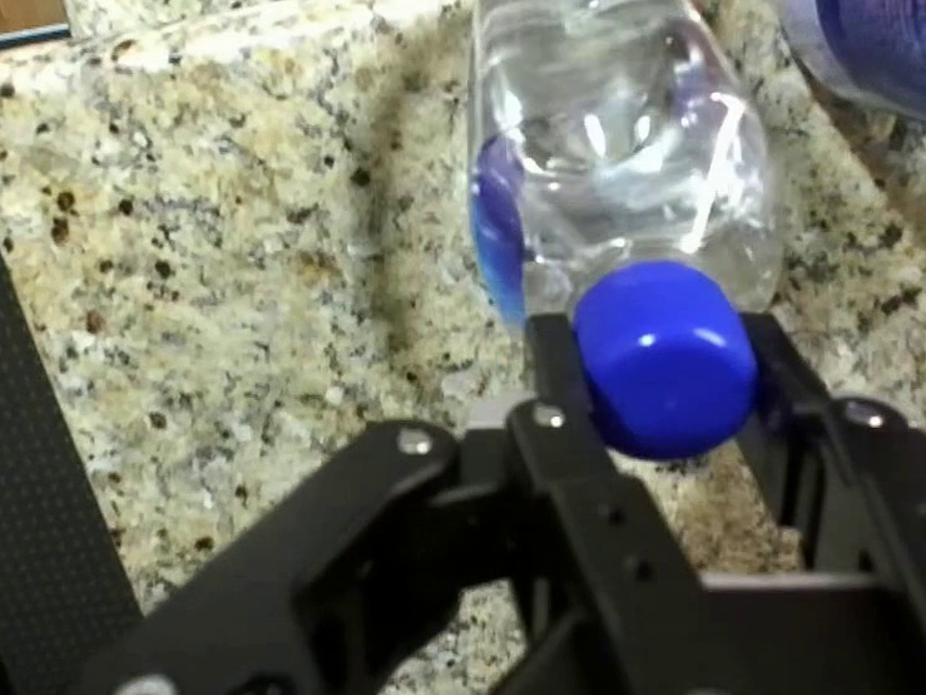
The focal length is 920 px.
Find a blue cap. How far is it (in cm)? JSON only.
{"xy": [663, 343], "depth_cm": 14.8}
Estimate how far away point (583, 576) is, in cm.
8.9
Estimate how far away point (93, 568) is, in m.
1.548
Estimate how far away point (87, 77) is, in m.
0.304
